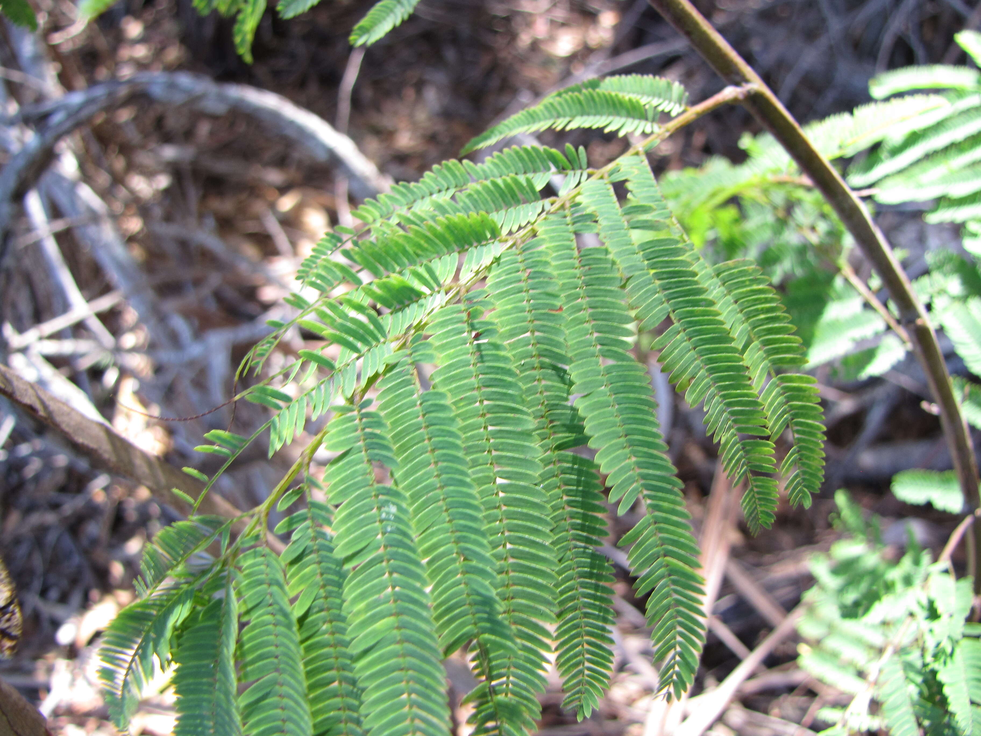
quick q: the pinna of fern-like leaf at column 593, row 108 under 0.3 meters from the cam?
Yes.

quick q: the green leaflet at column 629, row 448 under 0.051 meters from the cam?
No.

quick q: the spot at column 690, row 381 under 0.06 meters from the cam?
No.

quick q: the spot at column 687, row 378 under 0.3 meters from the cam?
Yes.

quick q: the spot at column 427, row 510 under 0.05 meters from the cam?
No.

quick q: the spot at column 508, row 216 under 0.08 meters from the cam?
No.

